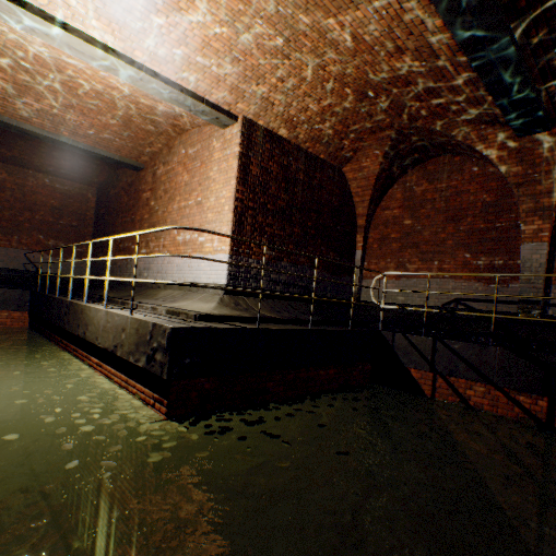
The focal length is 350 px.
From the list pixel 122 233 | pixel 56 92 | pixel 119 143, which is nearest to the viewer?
pixel 56 92

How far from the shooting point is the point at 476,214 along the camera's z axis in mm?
8807

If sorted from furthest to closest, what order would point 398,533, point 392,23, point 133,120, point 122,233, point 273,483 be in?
point 122,233 → point 133,120 → point 398,533 → point 273,483 → point 392,23

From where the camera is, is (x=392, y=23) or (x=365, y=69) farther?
(x=365, y=69)

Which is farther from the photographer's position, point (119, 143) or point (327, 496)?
point (119, 143)

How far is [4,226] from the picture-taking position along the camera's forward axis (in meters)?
13.1

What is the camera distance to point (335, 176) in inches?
404

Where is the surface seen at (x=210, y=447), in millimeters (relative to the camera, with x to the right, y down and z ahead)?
(-957, 2412, 4846)

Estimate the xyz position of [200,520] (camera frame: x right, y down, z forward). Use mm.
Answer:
(-1088, 3421, 4744)

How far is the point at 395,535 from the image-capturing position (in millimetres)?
6996

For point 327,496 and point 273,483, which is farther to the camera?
point 327,496

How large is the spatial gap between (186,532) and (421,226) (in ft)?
29.2

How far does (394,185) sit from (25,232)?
44.0ft

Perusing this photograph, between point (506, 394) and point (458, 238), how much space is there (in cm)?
440

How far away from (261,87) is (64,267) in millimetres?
11474

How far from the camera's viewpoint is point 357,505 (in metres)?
7.48

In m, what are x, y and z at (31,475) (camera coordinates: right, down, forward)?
(-6.14, 4.94, 8.51)

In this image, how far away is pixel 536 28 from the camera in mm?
4953

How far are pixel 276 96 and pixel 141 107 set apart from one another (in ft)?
11.4

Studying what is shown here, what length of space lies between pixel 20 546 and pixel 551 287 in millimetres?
11978

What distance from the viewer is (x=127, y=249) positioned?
12087 mm

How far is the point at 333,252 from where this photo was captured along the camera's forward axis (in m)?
10.3

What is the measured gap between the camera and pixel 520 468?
5.66 m
